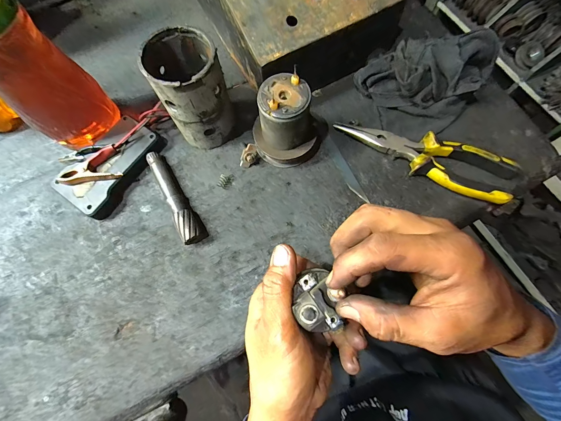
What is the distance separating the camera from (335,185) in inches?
12.46

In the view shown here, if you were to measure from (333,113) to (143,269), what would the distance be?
0.944 ft

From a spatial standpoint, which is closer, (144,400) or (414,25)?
(144,400)

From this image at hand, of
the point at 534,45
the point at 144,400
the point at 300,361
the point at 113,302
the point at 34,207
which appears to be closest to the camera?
the point at 300,361

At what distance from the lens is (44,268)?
0.986ft

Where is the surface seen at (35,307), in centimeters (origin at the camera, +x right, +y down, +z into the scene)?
(-25.9, 10.3, 29.0)

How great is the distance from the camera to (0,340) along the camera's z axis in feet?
0.931

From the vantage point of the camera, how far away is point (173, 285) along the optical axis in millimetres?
291

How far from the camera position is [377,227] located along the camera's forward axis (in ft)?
0.610

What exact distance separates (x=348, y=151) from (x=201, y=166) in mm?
178

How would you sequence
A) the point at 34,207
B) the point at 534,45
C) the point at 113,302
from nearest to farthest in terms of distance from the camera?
the point at 113,302, the point at 34,207, the point at 534,45

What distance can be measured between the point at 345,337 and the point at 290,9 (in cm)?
32.0

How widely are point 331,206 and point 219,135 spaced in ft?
0.500

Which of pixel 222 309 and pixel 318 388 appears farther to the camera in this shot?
pixel 222 309

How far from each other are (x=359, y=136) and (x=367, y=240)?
0.184 metres

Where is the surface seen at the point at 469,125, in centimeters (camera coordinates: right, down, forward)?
(23.4, -10.4, 33.8)

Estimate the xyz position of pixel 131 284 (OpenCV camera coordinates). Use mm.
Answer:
(-159, 79, 292)

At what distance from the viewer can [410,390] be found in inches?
13.60

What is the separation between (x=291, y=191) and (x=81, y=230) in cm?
24.3

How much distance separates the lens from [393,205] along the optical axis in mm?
308

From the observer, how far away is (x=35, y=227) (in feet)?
1.027

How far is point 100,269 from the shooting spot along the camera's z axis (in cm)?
29.8
